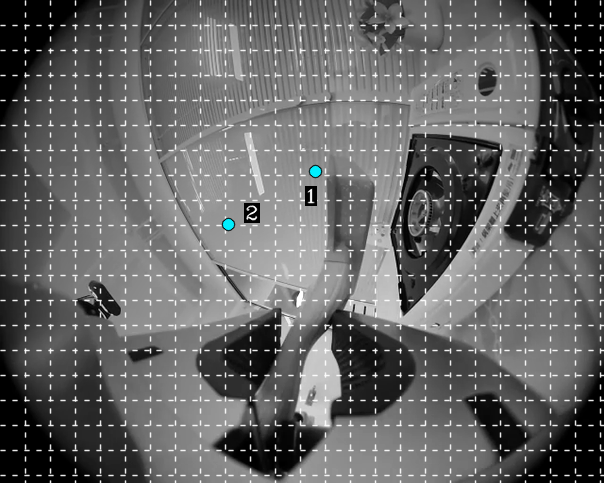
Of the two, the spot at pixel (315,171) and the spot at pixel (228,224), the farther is the spot at pixel (228,224).
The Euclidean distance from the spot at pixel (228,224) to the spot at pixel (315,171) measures 71.3 cm.
